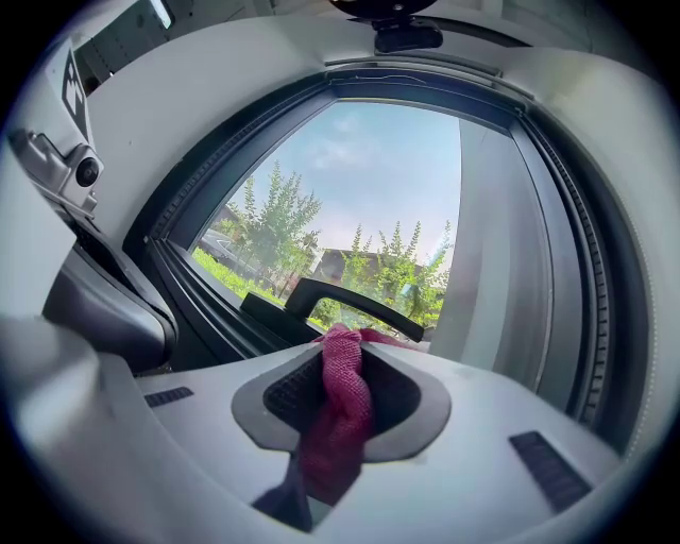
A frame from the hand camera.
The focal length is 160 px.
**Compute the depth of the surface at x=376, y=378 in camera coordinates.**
about 0.076 meters

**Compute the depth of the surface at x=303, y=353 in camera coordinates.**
about 0.085 meters

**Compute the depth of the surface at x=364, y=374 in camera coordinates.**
about 0.083 meters

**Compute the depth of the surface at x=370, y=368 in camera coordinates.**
about 0.081 meters

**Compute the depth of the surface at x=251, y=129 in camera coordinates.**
about 0.273 meters

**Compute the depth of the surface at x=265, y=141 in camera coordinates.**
about 0.322 meters

